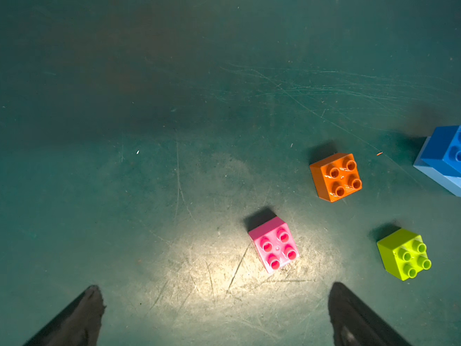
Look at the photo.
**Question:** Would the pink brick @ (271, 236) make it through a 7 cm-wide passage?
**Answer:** yes

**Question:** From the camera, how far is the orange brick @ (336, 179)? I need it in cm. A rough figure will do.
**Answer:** Maybe 20 cm.

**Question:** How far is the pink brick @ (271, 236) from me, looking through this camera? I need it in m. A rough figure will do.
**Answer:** 0.20 m.

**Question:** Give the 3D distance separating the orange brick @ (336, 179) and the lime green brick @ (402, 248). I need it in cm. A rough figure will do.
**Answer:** I get 9 cm.

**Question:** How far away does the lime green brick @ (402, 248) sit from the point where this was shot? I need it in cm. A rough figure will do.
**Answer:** Its depth is about 22 cm.

